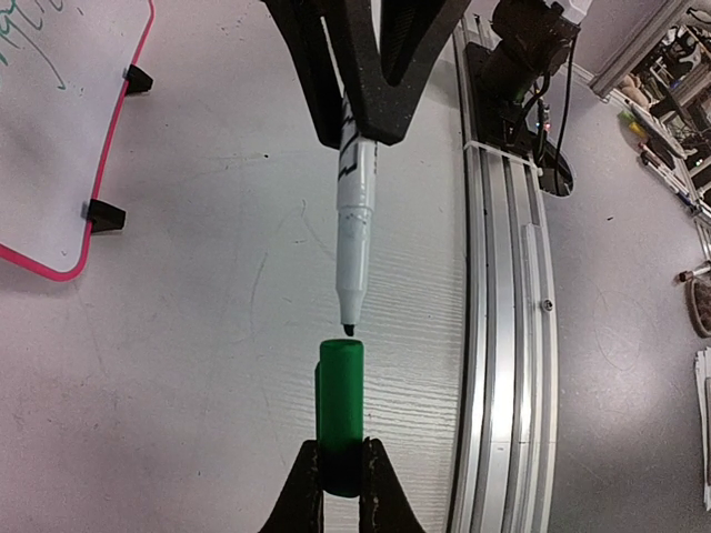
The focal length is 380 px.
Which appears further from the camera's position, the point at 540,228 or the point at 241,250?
the point at 540,228

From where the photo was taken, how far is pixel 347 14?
81mm

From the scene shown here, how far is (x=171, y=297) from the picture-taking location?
0.831 ft

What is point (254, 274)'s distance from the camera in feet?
0.905

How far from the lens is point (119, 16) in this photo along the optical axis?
27.0cm

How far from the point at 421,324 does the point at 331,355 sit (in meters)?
0.216

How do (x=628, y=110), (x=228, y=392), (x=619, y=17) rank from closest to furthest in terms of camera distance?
(x=228, y=392), (x=619, y=17), (x=628, y=110)

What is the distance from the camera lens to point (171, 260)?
0.264 metres

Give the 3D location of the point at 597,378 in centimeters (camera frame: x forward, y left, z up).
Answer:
(30.3, -24.6, -11.6)

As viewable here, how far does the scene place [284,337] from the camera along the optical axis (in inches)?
10.34

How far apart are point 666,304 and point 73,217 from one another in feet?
2.111

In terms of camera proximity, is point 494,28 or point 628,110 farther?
point 628,110

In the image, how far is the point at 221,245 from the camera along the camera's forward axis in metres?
0.278

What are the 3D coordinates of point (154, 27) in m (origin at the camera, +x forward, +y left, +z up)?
(0.364, 0.235, 0.286)

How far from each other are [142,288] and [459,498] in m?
0.282

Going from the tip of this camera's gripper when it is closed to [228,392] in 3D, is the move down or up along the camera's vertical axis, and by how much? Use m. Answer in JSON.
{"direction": "down", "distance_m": 0.038}

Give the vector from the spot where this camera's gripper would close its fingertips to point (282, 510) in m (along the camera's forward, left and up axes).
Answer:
(-0.031, 0.013, 0.002)

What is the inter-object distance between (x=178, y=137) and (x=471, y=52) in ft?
1.334

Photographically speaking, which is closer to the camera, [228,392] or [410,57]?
[410,57]

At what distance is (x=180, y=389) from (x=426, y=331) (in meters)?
0.188

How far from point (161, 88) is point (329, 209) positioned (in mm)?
219

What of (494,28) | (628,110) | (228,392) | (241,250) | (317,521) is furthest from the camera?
(628,110)

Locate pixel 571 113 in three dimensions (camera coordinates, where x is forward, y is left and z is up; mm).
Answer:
(487, -351, 227)

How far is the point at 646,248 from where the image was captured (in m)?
0.407

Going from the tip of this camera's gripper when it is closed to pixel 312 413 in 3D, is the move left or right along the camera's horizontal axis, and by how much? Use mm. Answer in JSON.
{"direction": "left", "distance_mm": 23}

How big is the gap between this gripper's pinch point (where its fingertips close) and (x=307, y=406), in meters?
0.163

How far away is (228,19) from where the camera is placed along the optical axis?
39.5cm
